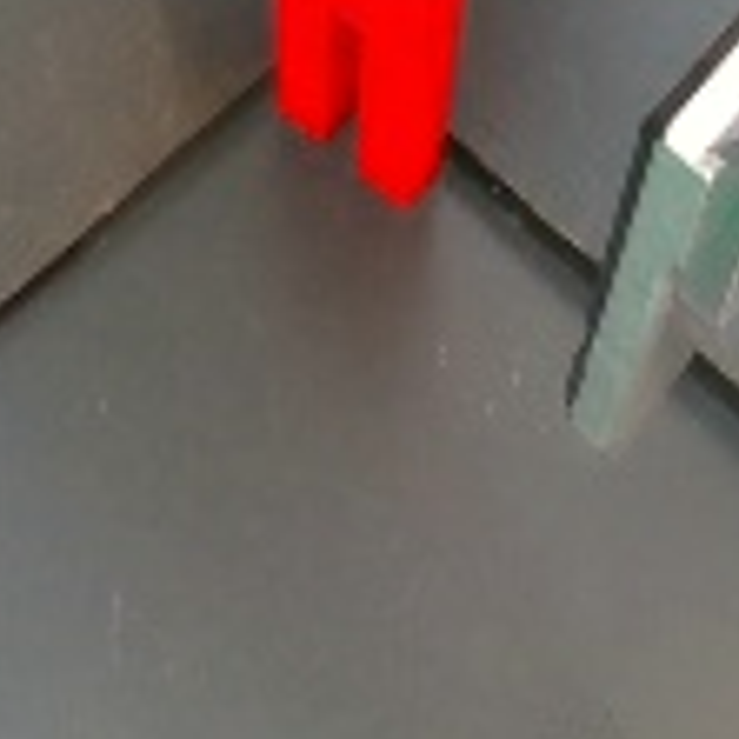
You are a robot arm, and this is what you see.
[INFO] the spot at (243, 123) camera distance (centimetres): 39.2
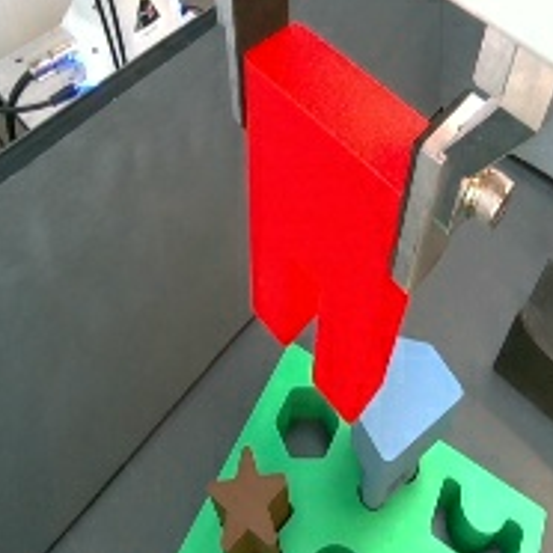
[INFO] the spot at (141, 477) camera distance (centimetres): 43.1
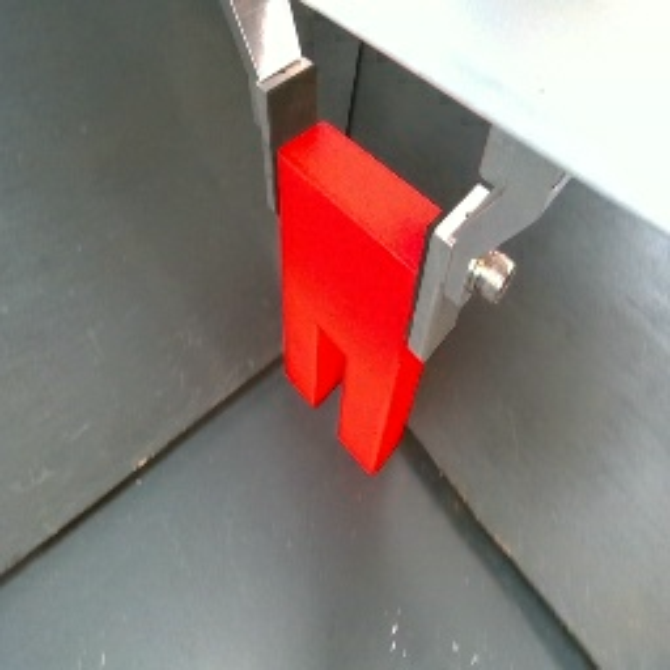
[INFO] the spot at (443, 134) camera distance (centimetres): 20.2
